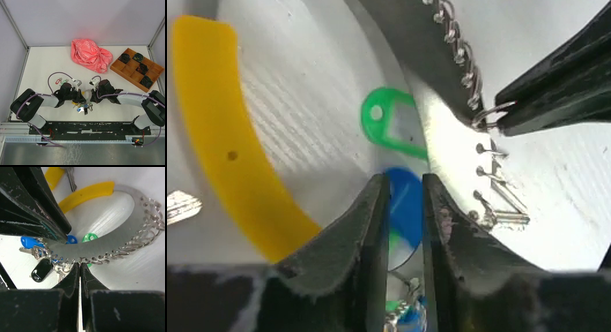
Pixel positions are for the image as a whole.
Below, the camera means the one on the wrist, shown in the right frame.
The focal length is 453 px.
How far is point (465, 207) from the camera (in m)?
0.188
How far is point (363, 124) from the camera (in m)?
0.161
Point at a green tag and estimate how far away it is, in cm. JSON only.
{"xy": [390, 119], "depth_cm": 16.8}
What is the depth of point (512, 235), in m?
0.209
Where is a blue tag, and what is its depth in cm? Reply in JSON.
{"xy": [408, 211], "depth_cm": 16.5}
